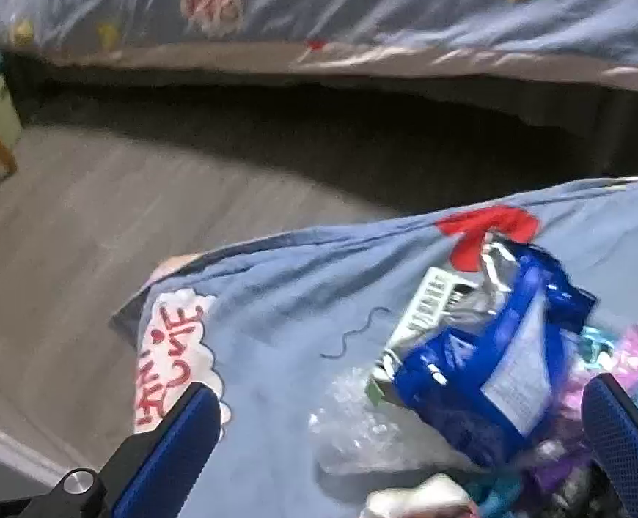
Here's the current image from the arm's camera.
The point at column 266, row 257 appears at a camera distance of 0.37 meters.
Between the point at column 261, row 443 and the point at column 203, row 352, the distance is 0.08 meters.
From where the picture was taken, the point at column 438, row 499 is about 0.20 meters away.
